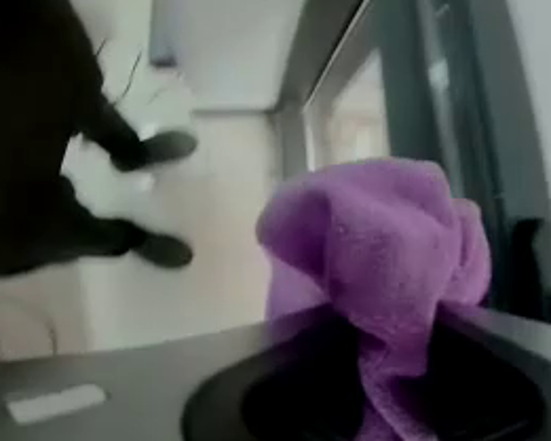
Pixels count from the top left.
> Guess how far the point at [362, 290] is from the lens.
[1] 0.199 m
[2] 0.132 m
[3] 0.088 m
[3]
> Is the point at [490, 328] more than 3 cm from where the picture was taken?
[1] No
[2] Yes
[2]
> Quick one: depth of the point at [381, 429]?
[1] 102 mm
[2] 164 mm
[1]
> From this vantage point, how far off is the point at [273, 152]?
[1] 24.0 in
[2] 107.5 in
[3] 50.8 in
[3]
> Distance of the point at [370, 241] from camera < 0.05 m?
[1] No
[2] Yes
[1]
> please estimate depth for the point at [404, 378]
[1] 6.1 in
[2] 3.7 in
[2]
